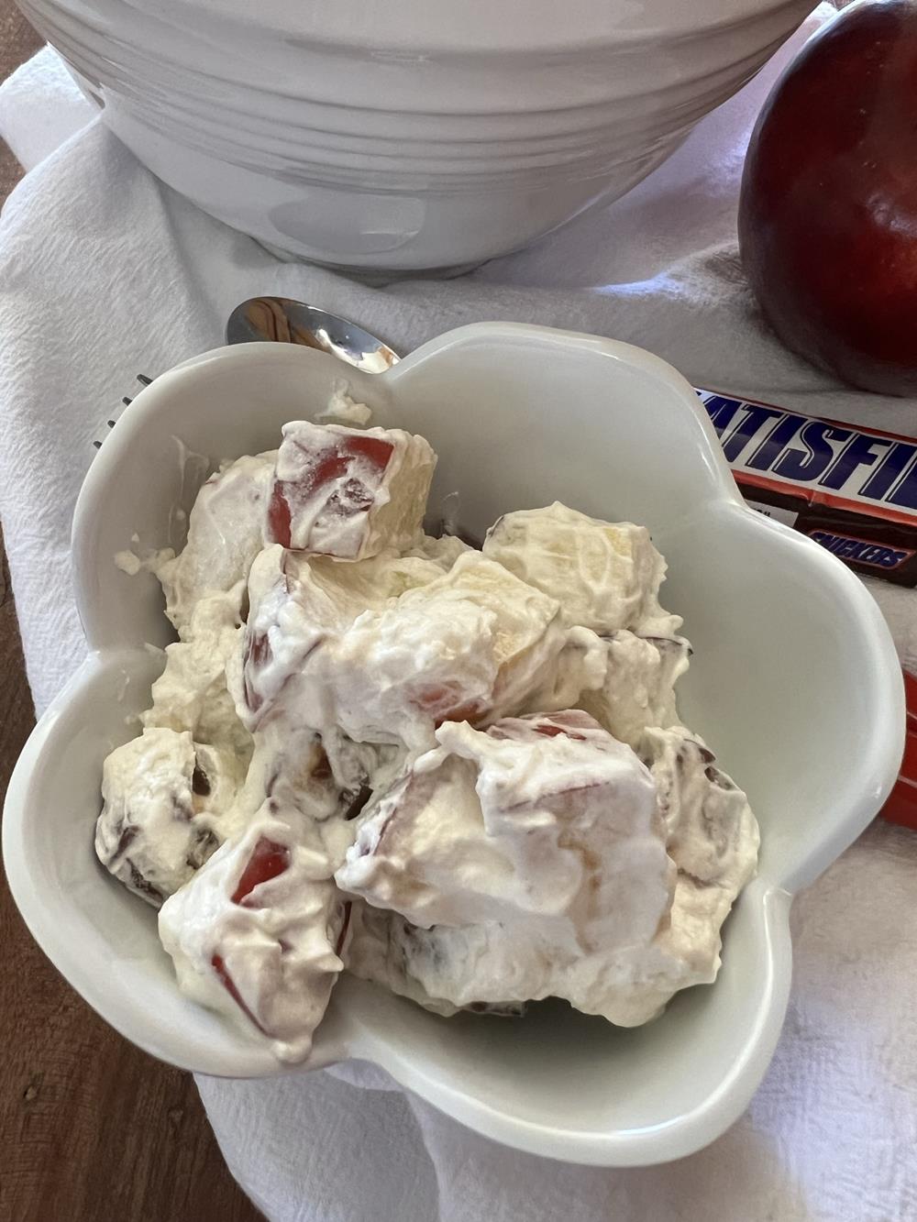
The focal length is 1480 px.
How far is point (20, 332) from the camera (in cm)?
30.7
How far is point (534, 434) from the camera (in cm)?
26.7
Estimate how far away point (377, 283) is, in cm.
30.7
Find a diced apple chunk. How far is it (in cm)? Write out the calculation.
Position in the image: (348, 489)
Edges: (270, 501), (432, 477)
Span in the image = sqrt((432 - 270)**2 + (501 - 477)**2) = 164 px
Real span ~ 2.7 cm
Depth = focal length * real span / span in the image = 1480 * 2.7 / 164 = 24.4 cm
